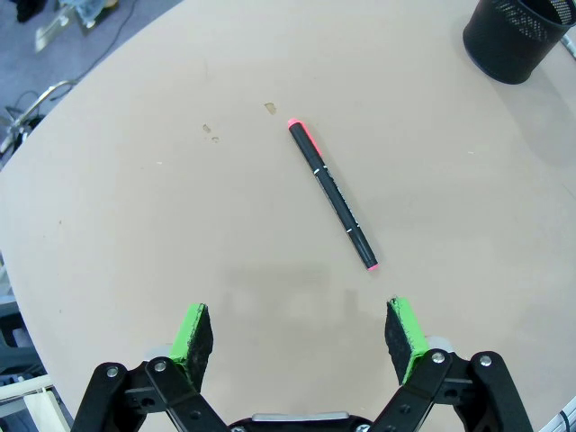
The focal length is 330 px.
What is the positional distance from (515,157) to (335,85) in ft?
0.559

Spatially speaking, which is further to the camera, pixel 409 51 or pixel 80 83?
pixel 80 83

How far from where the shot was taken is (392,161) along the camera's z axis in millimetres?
247

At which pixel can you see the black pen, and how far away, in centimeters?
(333, 193), 24.5 centimeters

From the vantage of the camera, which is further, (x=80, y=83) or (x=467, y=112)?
(x=80, y=83)

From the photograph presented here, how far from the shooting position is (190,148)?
0.274m

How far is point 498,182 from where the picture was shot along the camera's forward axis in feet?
0.759

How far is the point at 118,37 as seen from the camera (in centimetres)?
135.4

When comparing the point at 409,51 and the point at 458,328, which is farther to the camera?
the point at 409,51

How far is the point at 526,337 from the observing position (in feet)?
0.698

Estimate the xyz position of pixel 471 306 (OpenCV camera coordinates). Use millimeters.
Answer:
(146, 69, 225)

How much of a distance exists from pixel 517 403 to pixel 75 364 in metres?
0.371

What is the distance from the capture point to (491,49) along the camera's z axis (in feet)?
0.689

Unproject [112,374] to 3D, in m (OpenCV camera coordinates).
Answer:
(-0.058, 0.051, 0.088)

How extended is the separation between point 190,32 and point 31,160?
24.6cm

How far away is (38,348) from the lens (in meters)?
0.281

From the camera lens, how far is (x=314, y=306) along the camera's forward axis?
24.4 centimetres

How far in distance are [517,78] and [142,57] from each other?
374 mm
